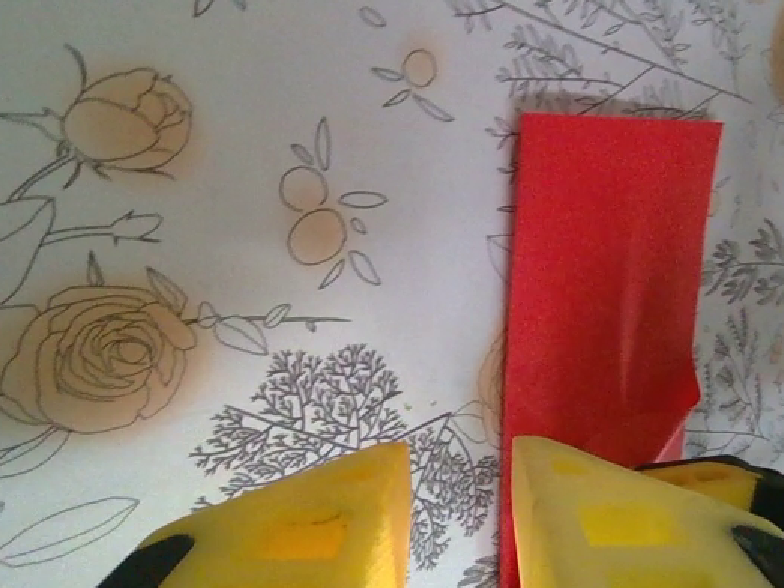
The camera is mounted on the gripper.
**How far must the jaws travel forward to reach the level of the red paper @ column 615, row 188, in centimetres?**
Roughly 9.4 centimetres.

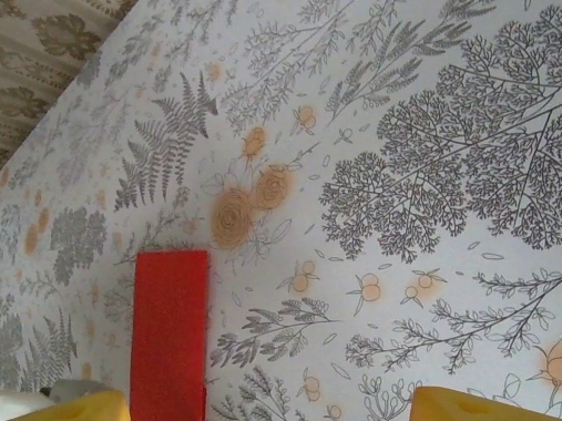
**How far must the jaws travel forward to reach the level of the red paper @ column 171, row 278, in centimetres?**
Roughly 23.2 centimetres.

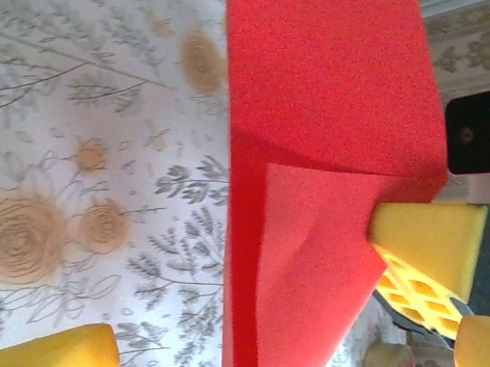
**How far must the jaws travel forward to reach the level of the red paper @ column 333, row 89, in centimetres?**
Roughly 7.5 centimetres.

